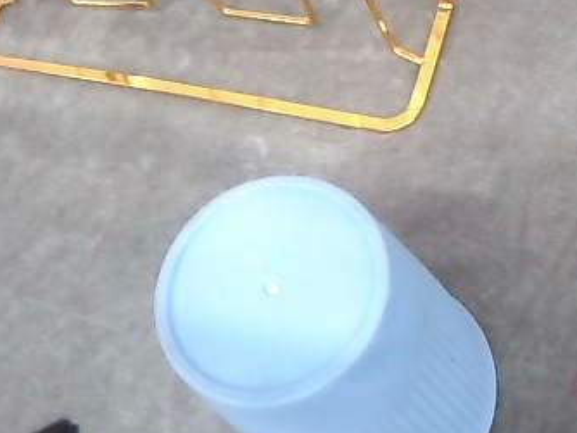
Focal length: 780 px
Depth of the point at (410,163) minus depth of the point at (365,380)? (Unit: millimetres) A rough figure will do. Just the number. Answer: 132
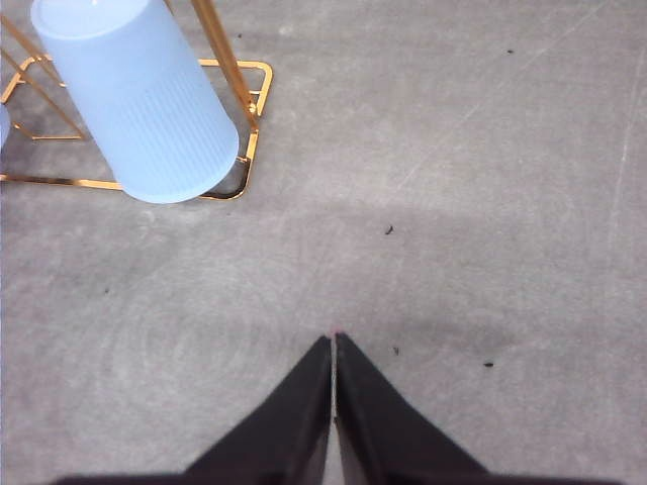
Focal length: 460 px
Depth of the point at (206,59) minus depth of the point at (475,153)? (Unit: millimetres) A rough figure will do. Just the number. Answer: 66
